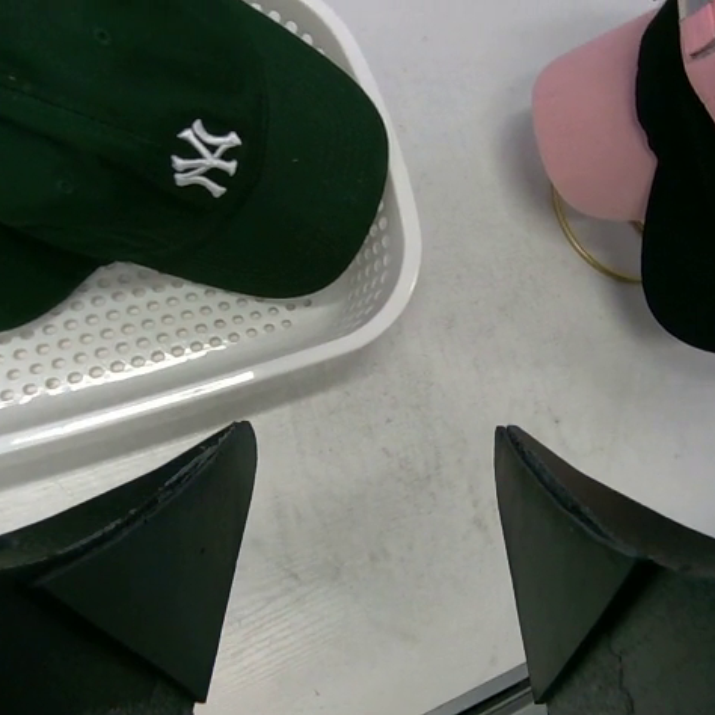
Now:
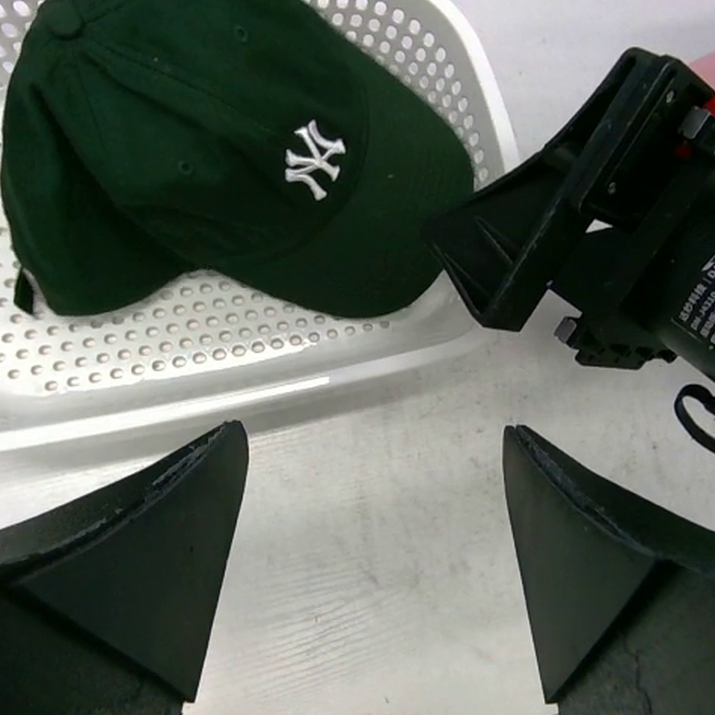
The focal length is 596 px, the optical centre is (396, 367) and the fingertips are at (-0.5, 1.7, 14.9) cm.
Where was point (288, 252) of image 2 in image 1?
[203, 244]
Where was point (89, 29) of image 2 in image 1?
out of view
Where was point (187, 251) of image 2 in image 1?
[97, 252]
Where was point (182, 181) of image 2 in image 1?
[65, 200]
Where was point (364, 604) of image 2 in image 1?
[286, 601]
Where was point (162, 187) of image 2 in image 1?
[44, 207]
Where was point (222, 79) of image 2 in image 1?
[86, 91]
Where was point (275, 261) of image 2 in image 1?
[192, 254]
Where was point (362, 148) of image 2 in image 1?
[262, 134]
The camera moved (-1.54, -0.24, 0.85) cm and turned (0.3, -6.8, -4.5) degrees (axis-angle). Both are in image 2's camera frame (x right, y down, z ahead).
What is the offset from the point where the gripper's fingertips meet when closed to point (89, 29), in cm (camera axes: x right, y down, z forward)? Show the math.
Match in image 1: out of view, so can't triangulate
Depth by eye ≈ 26.4 cm
Right of the camera ≈ -13.8 cm
Down from the camera ≈ -15.2 cm
From the fingertips = (right, down, depth) - fingertips = (-13.8, -15.2, 26.4) - (-0.5, 1.7, 14.9) = (-13.3, -16.9, 11.5) cm
Between the fingers? no
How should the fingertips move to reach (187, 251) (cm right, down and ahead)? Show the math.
Match in image 1: (97, 252)
Lens distortion: too large to triangulate
Depth by eye ≈ 31.5 cm
Right of the camera = (x - centre x) · depth / focal length = (187 - 396) · 31.5 / 596 = -11.0 cm
Down from the camera = (y - centre y) · depth / focal length = (251 - 367) · 31.5 / 596 = -6.1 cm
From the fingertips = (right, down, depth) - fingertips = (-11.0, -6.1, 31.5) - (-0.5, 1.7, 14.9) = (-10.5, -7.8, 16.6) cm
Between the fingers? no
